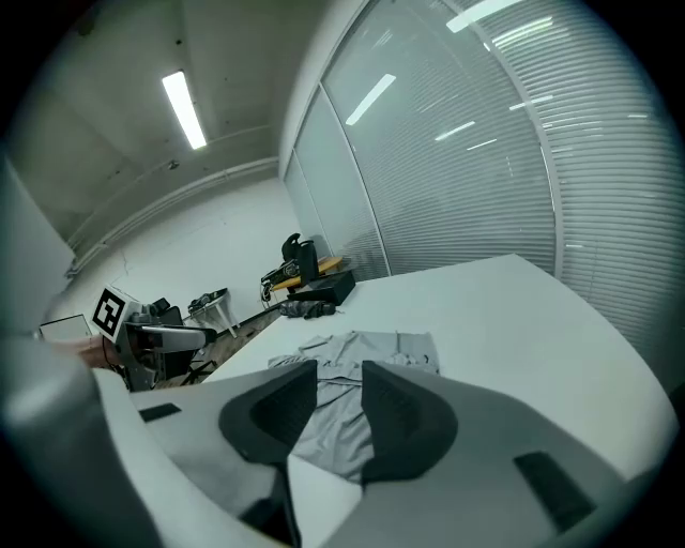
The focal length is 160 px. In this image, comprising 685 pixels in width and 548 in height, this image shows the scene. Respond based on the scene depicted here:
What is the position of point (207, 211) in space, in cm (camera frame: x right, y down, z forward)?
(-247.0, -123.8, 231.1)

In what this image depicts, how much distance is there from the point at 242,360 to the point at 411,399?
553 millimetres

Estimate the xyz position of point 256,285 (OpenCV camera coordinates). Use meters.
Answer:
(-1.646, 0.117, 2.871)

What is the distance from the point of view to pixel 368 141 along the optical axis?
0.881 metres

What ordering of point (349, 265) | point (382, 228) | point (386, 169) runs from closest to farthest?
1. point (386, 169)
2. point (382, 228)
3. point (349, 265)

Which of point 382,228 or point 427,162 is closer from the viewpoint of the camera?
point 427,162

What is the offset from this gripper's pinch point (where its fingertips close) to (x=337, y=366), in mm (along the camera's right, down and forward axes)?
(-3, 125, 199)

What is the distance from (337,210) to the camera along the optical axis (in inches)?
62.92

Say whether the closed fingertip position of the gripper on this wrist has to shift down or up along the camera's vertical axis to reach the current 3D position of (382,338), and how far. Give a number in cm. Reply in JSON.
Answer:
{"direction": "down", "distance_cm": 8.1}

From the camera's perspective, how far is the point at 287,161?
2087mm

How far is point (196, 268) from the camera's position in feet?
7.691

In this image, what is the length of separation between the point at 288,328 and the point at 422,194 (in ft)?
3.050

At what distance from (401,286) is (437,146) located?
0.694 meters

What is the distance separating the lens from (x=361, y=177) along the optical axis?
3.622 ft

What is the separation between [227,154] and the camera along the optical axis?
2.148m

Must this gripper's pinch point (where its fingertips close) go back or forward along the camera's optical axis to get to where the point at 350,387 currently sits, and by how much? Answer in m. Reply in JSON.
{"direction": "forward", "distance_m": 0.136}

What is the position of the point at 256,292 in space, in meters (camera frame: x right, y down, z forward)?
(-1.657, 0.261, 2.887)

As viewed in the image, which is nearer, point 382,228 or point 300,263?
point 300,263

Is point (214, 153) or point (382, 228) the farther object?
point (214, 153)

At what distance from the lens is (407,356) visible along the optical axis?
10.52 inches

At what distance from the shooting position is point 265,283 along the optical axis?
1566 mm

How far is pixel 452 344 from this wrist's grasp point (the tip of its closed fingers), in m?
0.264

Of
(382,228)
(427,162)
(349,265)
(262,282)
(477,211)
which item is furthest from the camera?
(349,265)

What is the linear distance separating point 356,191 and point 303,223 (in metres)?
1.727

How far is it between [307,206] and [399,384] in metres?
2.521

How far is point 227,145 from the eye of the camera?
1.964 m

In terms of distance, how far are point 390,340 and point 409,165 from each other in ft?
2.996
